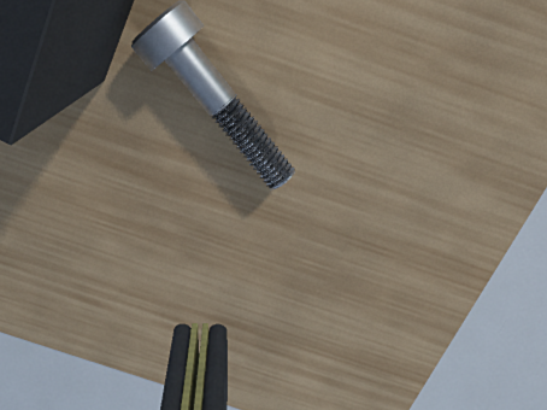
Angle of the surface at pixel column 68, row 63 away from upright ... 0°
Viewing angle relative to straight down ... 24°
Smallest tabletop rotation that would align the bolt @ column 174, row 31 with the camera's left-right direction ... 53°
